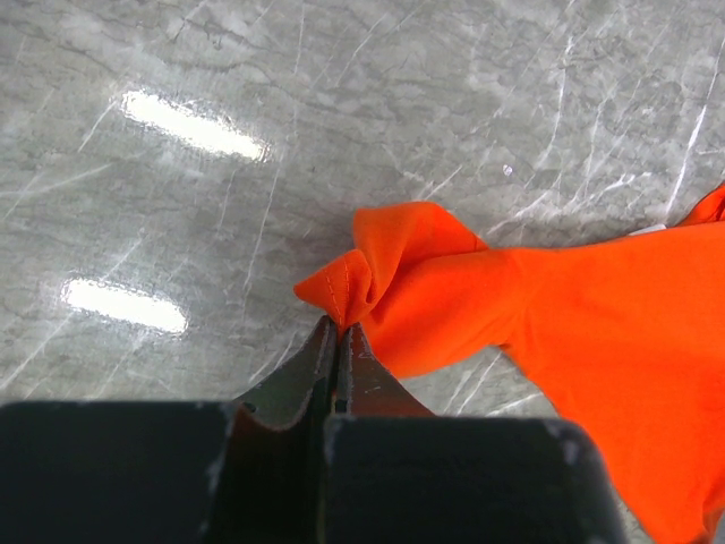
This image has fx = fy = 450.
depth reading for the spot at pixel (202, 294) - 25 centimetres
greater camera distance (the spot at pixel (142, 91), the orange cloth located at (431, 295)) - the orange cloth located at (431, 295)
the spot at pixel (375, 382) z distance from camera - 9 centimetres
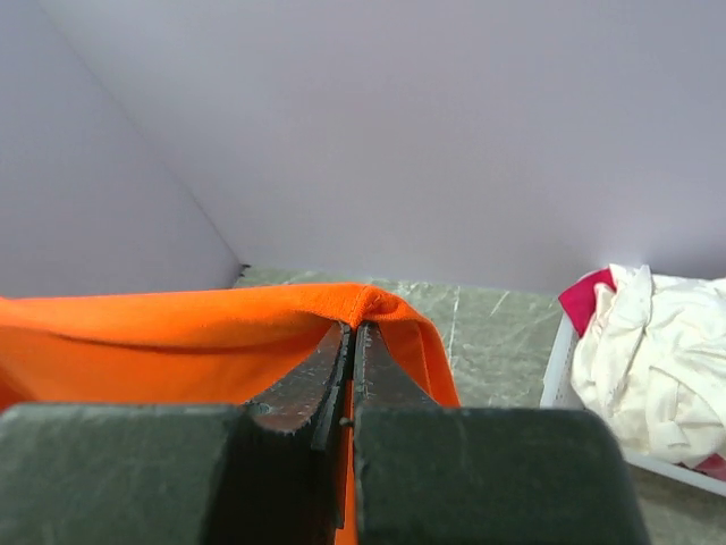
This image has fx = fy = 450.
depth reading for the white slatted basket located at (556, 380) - 57 centimetres
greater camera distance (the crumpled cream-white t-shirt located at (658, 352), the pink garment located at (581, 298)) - the pink garment
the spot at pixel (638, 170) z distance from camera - 54 centimetres
